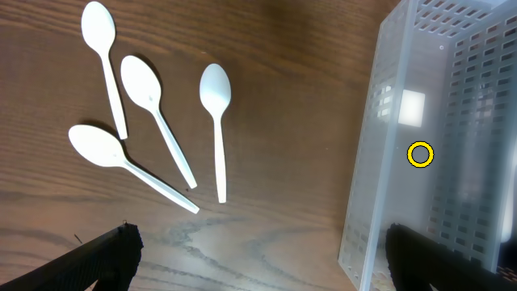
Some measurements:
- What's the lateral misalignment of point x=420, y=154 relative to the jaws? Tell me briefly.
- 21.0 cm to the right or so.
